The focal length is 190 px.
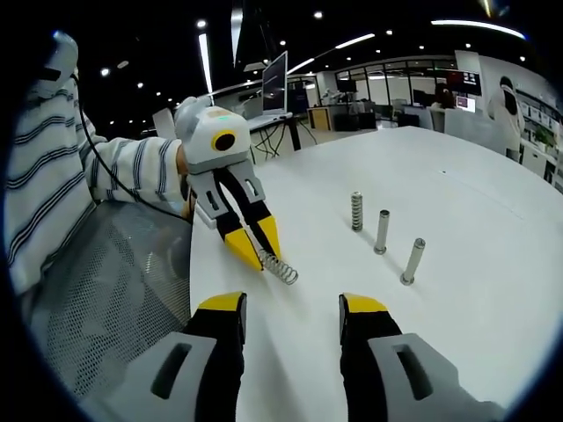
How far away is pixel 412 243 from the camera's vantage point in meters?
0.21

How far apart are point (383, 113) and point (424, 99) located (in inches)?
52.08

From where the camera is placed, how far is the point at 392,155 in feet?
1.61

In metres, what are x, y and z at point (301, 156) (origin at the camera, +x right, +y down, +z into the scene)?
(0.044, -0.198, 0.614)

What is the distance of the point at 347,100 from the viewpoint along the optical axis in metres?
4.22

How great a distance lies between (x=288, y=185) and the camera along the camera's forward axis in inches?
17.38

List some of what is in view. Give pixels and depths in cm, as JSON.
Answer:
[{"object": "spring", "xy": [280, 266], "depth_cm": 17.3}]

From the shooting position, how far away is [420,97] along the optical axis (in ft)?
10.59

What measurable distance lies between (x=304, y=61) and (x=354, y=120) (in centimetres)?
257.6

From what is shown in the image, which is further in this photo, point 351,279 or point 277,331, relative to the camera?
point 351,279

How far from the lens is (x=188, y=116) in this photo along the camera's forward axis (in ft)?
0.50

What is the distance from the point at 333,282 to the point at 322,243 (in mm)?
67

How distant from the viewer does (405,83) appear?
3448 millimetres

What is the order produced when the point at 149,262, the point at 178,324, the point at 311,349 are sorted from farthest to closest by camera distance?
the point at 149,262
the point at 178,324
the point at 311,349

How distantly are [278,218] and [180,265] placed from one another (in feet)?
0.64

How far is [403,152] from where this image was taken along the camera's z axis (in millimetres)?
497

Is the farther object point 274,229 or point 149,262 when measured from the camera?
point 149,262

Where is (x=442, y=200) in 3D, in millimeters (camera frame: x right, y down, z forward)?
(288, -27, 263)
